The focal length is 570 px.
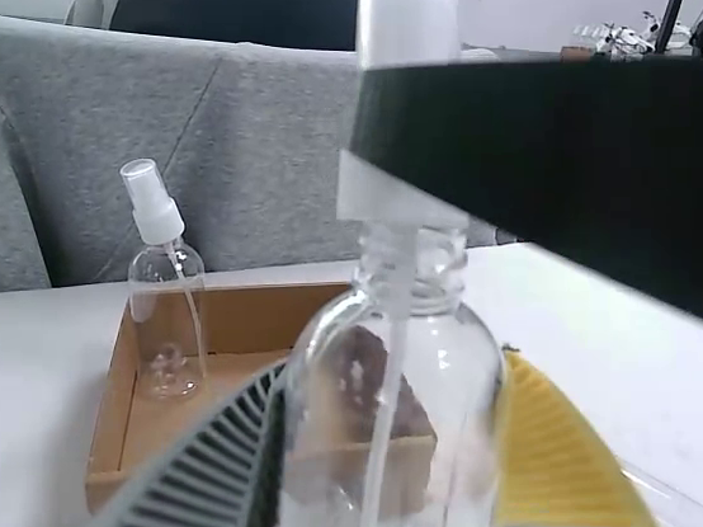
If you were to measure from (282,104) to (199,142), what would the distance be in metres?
0.069

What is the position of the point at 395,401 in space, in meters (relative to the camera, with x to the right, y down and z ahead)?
(0.008, 0.024, 0.102)

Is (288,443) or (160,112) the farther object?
(160,112)

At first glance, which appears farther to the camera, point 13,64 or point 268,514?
point 13,64

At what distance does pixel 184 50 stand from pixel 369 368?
37.1 cm

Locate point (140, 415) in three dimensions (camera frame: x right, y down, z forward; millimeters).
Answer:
(-123, 88, 340)

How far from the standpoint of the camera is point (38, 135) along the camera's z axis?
411 millimetres

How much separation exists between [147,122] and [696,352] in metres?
0.448

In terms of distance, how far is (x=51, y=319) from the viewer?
426 millimetres

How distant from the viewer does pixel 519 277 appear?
1.738ft

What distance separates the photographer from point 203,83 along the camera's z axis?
418 mm

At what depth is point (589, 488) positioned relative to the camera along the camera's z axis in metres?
0.086

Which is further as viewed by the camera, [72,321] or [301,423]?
[72,321]

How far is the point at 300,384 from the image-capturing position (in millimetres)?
106

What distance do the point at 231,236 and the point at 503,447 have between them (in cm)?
40.5

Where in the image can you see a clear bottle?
[405, 326]

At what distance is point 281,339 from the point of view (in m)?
0.399

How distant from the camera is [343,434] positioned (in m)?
0.103
